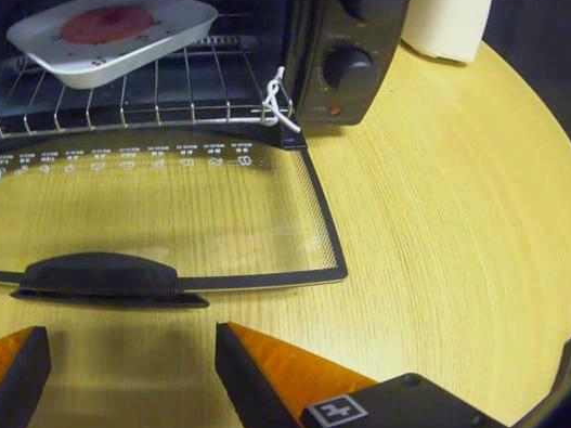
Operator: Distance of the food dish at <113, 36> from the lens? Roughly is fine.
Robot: 0.19 meters from the camera.
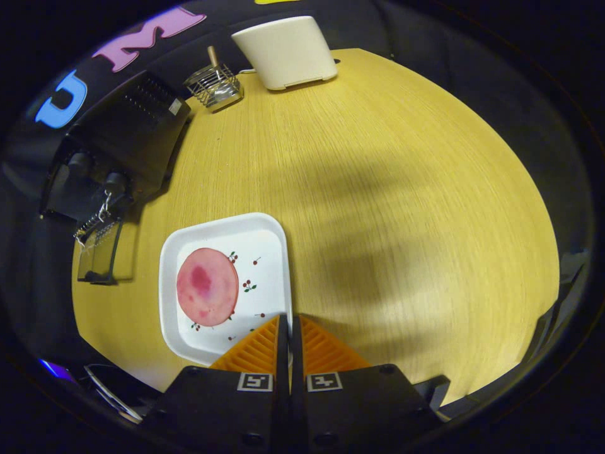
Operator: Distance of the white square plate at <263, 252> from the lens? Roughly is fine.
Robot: 0.18 meters from the camera.
